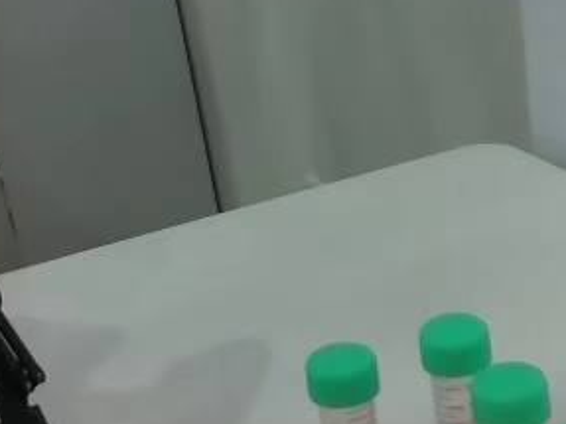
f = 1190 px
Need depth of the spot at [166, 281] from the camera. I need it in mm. 726 mm.
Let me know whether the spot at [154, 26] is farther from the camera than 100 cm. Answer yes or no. Yes.
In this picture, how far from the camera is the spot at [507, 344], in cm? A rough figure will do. 60 cm.
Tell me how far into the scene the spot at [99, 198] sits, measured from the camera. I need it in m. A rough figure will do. 2.34 m.
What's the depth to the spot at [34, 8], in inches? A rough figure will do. 85 in.
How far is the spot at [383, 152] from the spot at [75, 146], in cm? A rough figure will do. 90 cm.
